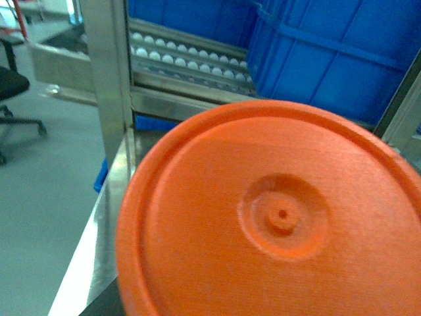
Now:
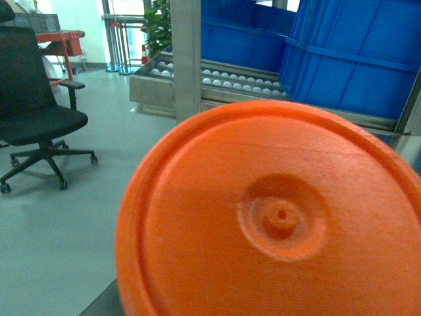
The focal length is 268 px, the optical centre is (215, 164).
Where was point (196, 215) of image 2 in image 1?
moved
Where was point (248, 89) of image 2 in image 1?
[207, 70]
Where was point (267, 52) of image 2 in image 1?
[237, 23]
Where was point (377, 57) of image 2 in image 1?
[362, 47]
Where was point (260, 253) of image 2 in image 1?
moved
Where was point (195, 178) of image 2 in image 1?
moved
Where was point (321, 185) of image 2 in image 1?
moved
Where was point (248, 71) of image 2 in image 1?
[213, 45]
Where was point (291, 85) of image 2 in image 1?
[257, 70]
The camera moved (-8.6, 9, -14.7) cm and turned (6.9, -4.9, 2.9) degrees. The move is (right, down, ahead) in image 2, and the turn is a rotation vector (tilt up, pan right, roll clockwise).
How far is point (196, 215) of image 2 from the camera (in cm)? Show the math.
Match in image 1: it moved, so can't triangulate
Depth by eye ≈ 7.5 cm
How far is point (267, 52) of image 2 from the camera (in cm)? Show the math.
Match in image 1: (237, 23)
Lens distortion: small
With the camera's turn undone = (237, 23) rotated by (-6.9, 4.9, -2.9) degrees = (252, 59)
Parallax in x = 252 - 267 = -15 px
Pixels from centre = 252 - 215 = 37 px
Depth = (focal length × move right - pixels from centre × move ahead) / parallax = (268 × (-8.6) - 37 × (-14.7)) / (-15) = (-2304.8 - (-543.9)) / (-15) = -1760.9 / (-15) = 117.4 cm
